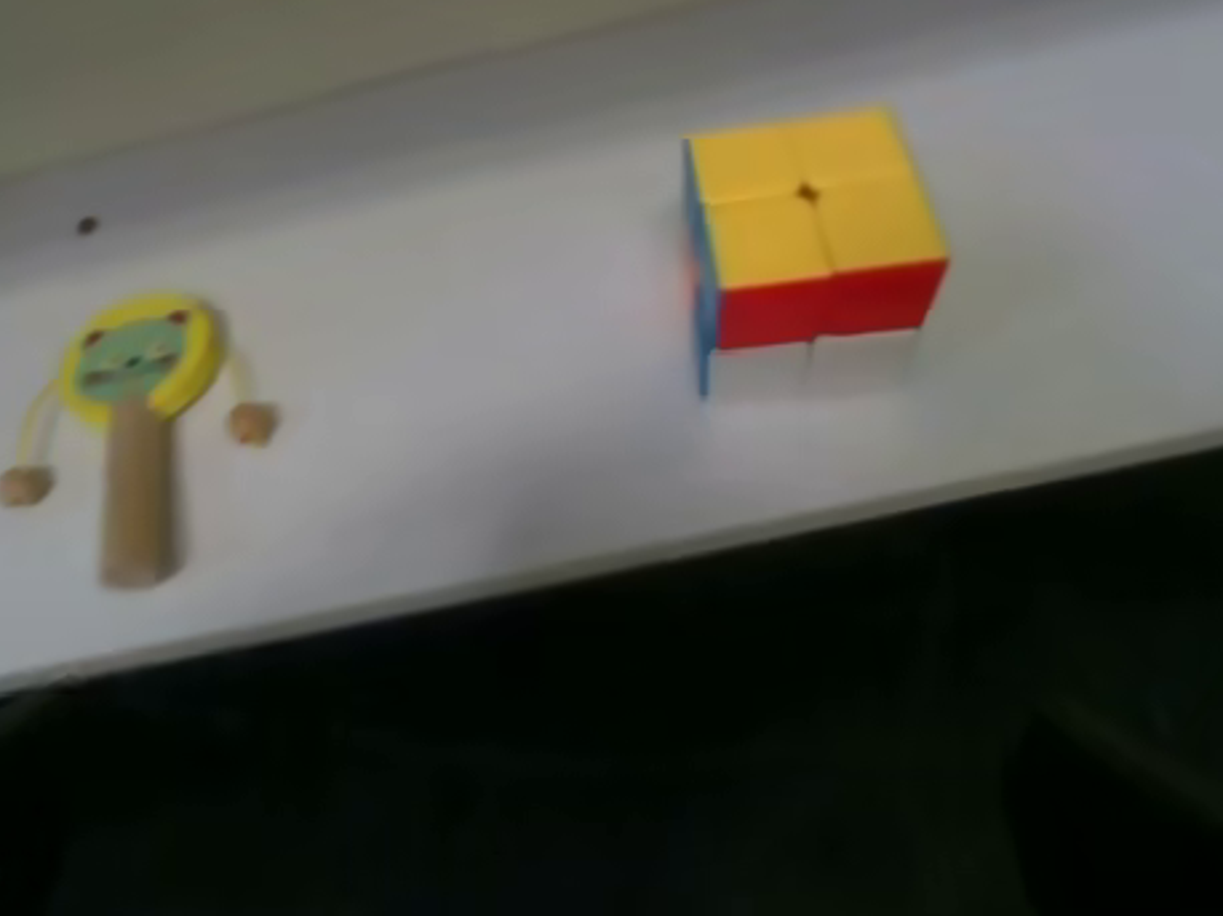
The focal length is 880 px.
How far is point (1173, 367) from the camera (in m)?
0.230
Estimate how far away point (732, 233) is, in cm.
21.0
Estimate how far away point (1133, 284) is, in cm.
24.5
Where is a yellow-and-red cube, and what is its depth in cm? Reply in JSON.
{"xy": [821, 247], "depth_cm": 20.4}
